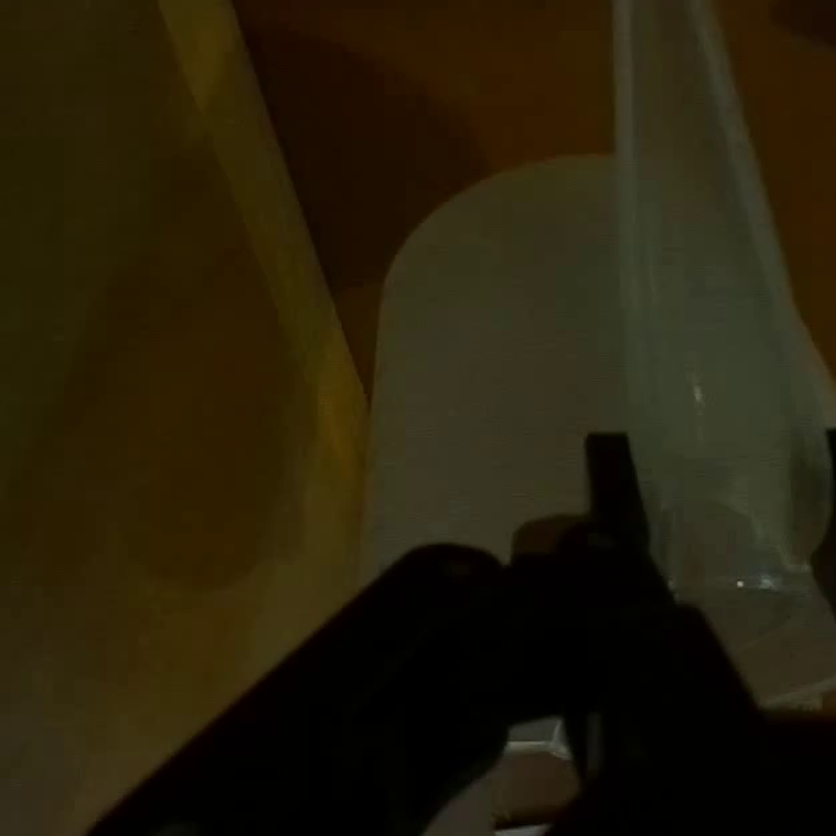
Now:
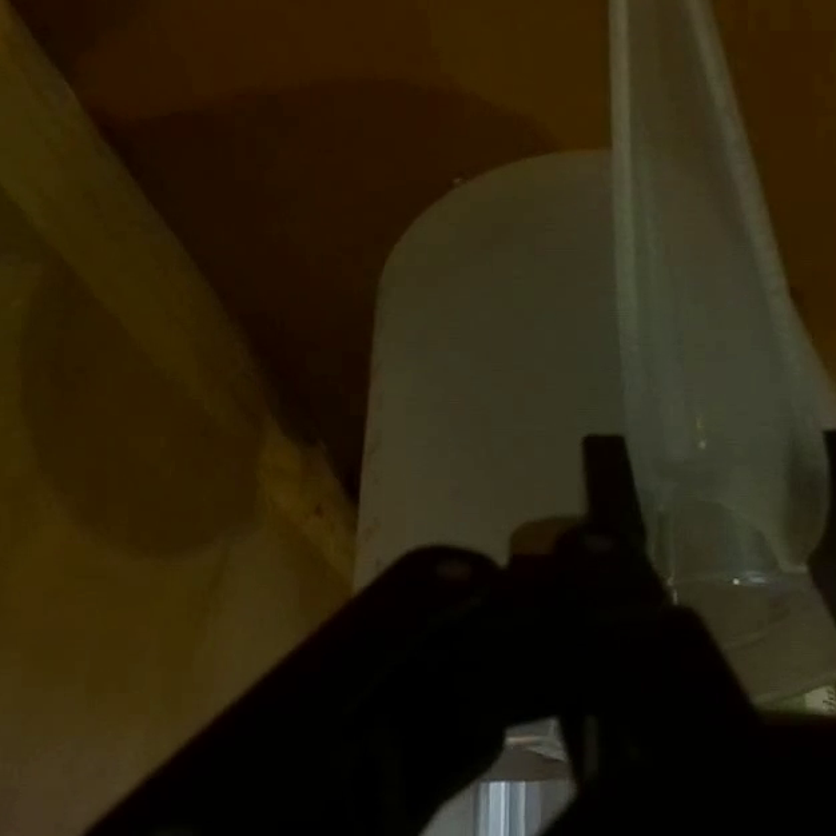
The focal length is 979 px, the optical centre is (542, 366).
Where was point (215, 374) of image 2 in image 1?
[345, 423]
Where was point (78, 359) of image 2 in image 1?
[271, 390]
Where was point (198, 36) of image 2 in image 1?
[407, 148]
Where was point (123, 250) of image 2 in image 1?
[306, 308]
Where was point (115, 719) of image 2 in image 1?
hidden
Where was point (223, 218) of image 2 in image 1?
[381, 292]
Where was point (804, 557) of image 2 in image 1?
on the gripper
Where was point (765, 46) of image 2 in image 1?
out of view
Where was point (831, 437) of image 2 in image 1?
on the gripper
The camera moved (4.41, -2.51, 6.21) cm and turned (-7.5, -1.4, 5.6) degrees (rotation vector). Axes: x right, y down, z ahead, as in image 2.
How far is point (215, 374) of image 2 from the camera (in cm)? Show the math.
Match in image 1: (345, 423)
Lens distortion: small
With the camera's turn undone = (345, 423) rotated by (7.5, 1.4, -5.6) degrees = (370, 313)
Disparity in x = 370 − 215 = 155 px
Pixels from centre = 370 − 542 = -172 px
Depth = (focal length × move right − pixels from centre × move ahead) / disparity = (979 × 4.41 − (-172) × 6.21) / 155 = (4317.39 − (-1068.12)) / 155 = 5385.51 / 155 = 34.7 cm
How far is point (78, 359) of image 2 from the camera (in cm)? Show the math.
Match in image 1: (271, 390)
Lens distortion: small
With the camera's turn undone = (271, 390) rotated by (7.5, 1.4, -5.6) degrees = (293, 287)
Disparity in x = 293 − 78 = 215 px
Pixels from centre = 293 − 542 = -249 px
Depth = (focal length × move right − pixels from centre × move ahead) / disparity = (979 × 4.41 − (-249) × 6.21) / 215 = (4317.39 − (-1546.29)) / 215 = 5863.68 / 215 = 27.3 cm
